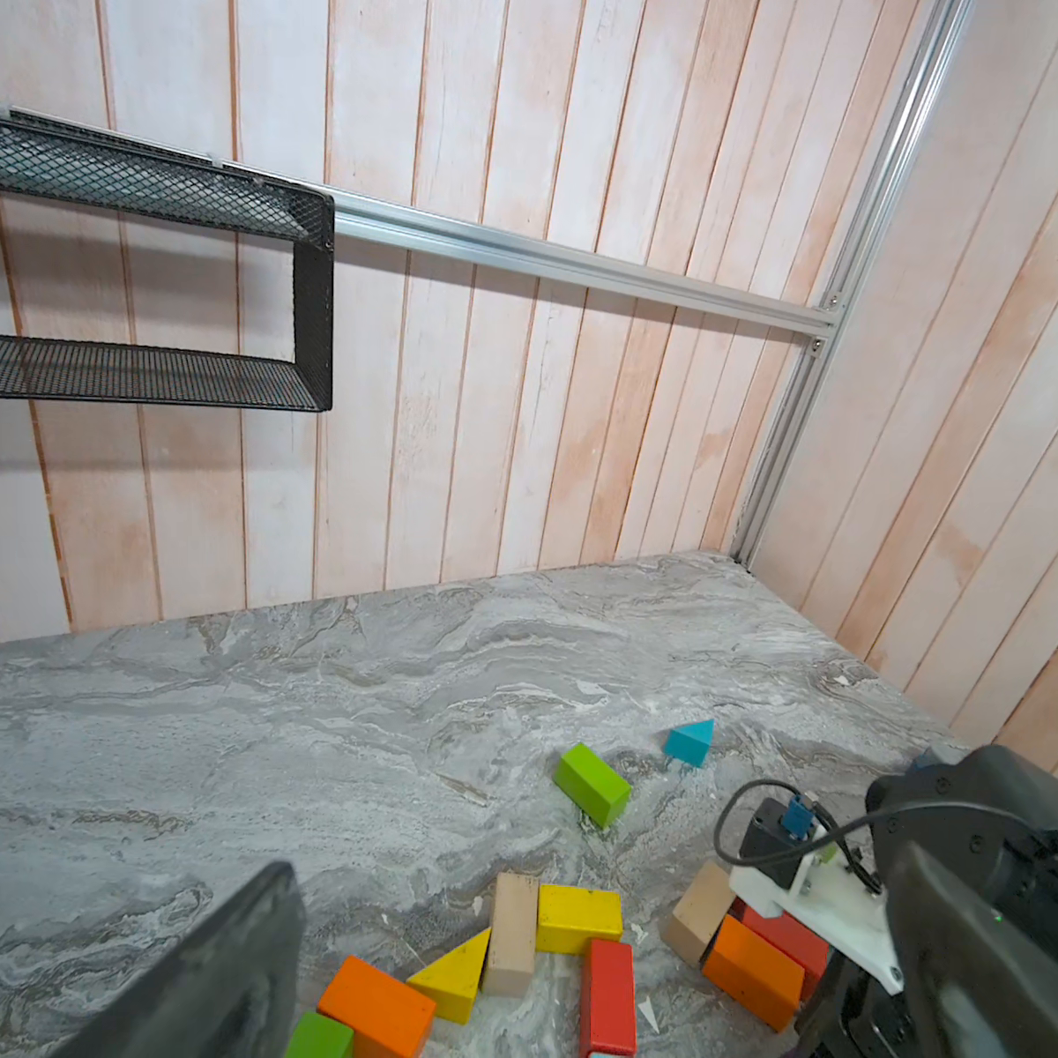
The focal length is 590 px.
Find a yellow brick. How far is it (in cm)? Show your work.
Position in the image: (577, 912)
Endpoints: (538, 917), (622, 925)
Span in pixels = √((622 − 538)² + (925 − 917)²) = 84 px
True span ≈ 5.6 cm
Distance = focal length × true span / span in pixels = 590 × 5.6 / 84 = 39.3 cm
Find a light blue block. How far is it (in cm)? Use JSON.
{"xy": [689, 740], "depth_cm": 55.8}
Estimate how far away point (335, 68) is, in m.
0.467
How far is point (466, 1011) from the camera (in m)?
0.344
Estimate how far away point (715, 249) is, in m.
0.745
